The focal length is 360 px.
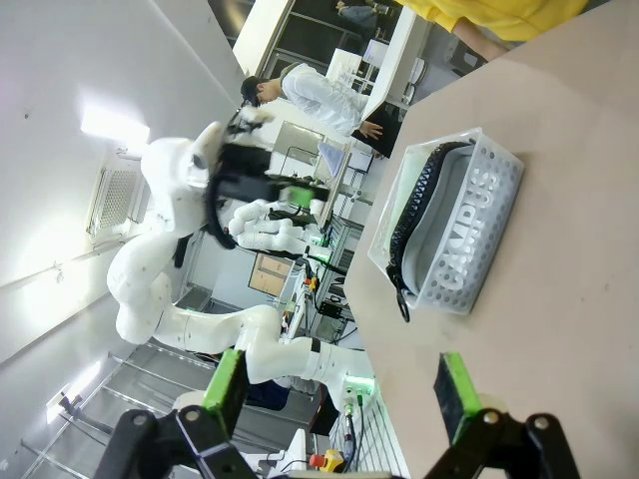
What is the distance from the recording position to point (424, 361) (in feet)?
1.523

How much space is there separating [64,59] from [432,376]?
2.223 meters

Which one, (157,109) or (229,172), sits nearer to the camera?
(229,172)

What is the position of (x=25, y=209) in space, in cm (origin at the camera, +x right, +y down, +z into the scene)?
(-169.8, -21.7, 158.3)

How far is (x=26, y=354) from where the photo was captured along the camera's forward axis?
185.7 centimetres

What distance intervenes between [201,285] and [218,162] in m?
4.974

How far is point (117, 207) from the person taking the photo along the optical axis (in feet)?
8.779

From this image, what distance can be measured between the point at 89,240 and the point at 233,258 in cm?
267.5

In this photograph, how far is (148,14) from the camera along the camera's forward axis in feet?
6.536

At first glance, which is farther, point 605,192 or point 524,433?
point 605,192

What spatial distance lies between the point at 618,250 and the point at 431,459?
29.8 cm

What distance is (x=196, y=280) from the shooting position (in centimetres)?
518.8

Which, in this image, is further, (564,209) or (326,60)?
(326,60)

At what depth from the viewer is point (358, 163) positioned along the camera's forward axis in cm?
445.5

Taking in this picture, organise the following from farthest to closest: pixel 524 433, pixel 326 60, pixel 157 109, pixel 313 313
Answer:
pixel 326 60, pixel 157 109, pixel 313 313, pixel 524 433

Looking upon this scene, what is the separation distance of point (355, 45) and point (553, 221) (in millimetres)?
5436

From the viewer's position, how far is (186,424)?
0.277 ft

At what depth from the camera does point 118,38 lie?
6.002 feet

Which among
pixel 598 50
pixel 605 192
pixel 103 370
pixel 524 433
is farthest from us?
pixel 103 370

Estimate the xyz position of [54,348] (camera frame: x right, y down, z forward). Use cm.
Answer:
(-209.0, 80.3, 222.1)

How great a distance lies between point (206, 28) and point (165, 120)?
993 millimetres

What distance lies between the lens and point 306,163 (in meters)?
5.285

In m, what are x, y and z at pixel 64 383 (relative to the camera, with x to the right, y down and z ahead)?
(-2.245, 1.202, 2.449)
